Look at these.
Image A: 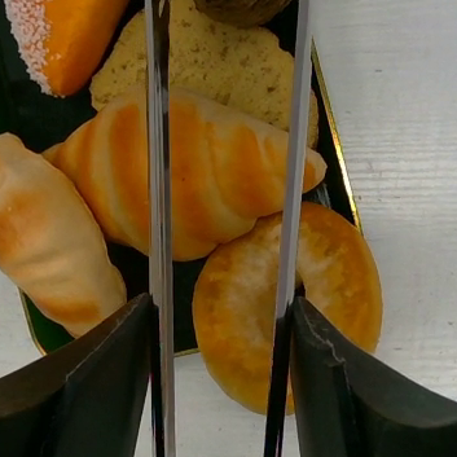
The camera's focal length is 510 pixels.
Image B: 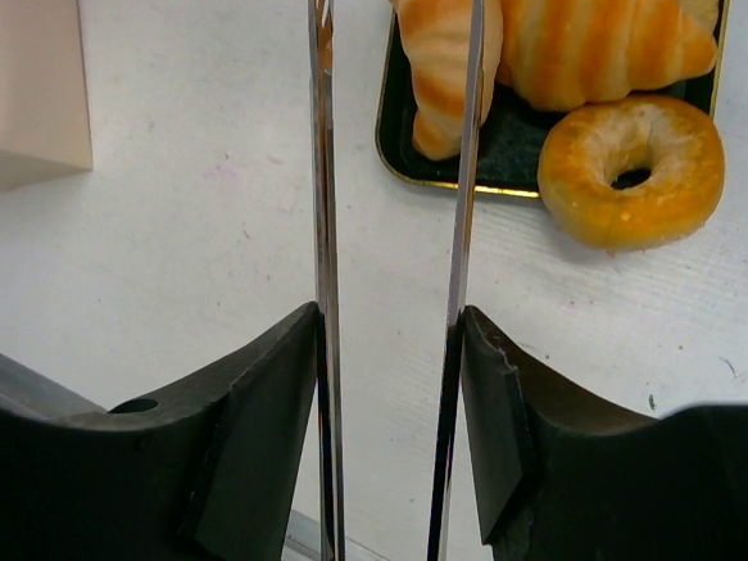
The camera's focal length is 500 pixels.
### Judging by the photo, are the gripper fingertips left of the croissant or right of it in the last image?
left

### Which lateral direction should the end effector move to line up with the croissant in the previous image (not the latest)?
left

